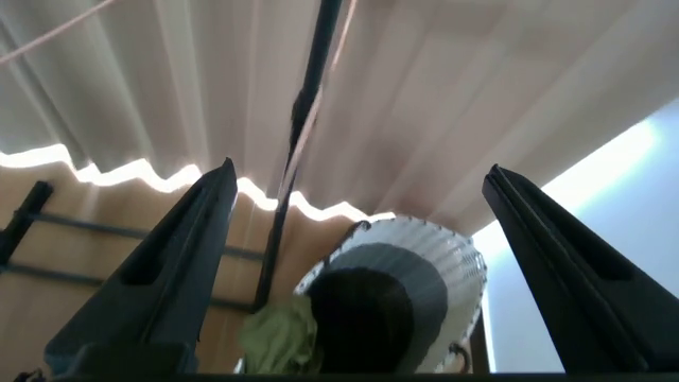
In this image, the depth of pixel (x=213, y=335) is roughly 93.5 cm.
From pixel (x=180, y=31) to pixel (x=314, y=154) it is 47.9 cm.
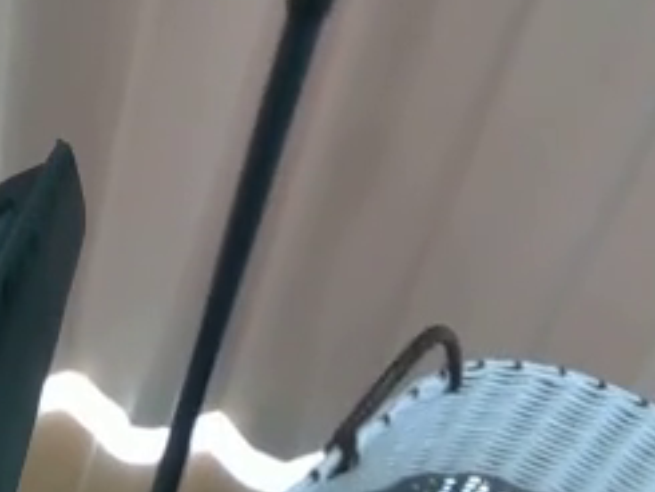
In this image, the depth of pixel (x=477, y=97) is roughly 86.1 cm.
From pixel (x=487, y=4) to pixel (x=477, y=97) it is 9.8 cm.
